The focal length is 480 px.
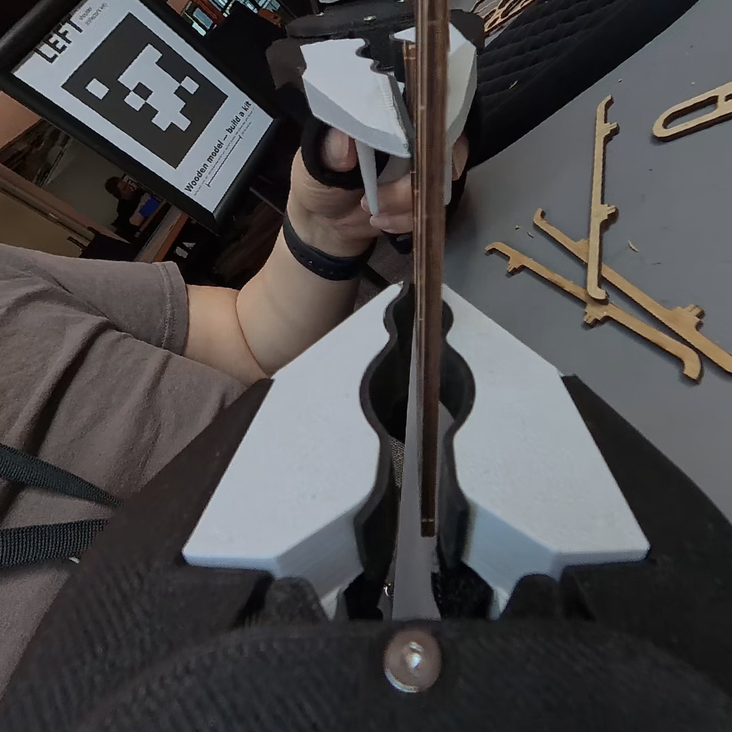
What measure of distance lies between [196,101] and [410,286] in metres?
0.727

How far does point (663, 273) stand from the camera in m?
0.147

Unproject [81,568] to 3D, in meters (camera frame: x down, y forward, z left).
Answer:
(0.026, 0.071, 0.036)

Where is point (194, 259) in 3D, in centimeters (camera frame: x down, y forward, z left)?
(-74.9, 336.0, 111.2)

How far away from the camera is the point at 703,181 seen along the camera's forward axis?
0.492 ft

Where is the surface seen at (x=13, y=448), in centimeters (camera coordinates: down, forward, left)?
(3.8, 26.4, 16.8)

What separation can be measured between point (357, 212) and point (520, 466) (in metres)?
0.220

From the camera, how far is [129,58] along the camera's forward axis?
65.7cm

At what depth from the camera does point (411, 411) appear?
220 millimetres

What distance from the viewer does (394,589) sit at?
17.6cm

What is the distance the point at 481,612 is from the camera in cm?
14.3

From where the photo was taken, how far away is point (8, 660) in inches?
8.44

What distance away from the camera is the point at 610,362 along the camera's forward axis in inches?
5.81

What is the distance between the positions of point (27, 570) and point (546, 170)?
0.303 m

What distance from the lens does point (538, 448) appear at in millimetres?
78
